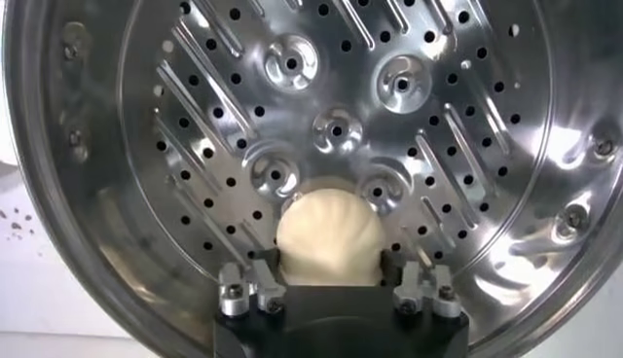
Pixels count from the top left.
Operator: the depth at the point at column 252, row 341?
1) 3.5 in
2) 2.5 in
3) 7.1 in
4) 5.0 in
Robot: 4
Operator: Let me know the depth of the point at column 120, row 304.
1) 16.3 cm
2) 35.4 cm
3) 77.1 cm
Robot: 1
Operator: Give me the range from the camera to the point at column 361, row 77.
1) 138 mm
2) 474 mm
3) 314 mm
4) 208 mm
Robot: 4
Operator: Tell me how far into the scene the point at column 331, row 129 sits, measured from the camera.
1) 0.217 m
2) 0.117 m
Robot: 1
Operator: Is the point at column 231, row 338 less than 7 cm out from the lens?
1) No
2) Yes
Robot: 1
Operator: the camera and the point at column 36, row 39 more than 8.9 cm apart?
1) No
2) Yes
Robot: 2
